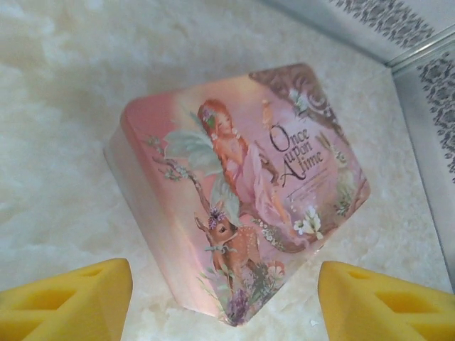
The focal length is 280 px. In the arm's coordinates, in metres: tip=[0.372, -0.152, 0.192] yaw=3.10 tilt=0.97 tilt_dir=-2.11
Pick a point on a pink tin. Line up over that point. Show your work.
Pink tin: pixel (242, 185)
Spot straight below the gripper: (101, 275)
Gap right in the image: about 0.079 m
Gap up in the image: about 0.070 m
Image right, in the arm's axes = (cos(yaw), sin(yaw)) = (cos(3.10), sin(3.10)) = (-0.999, 0.042)
Image up, in the arm's axes = (-sin(yaw), cos(yaw)) = (-0.042, -0.999)
Move = gap right * image right + gap up * image up = 0.079 * (-0.999, 0.042) + 0.070 * (-0.042, -0.999) = (-0.082, -0.067) m
New position = tip + move = (0.372, -0.152) + (-0.082, -0.067) = (0.290, -0.219) m
Length of the move = sqrt((-0.082)^2 + (-0.067)^2) = 0.106 m
Already lined up (within 0.02 m)? 0.106 >= 0.02, so no
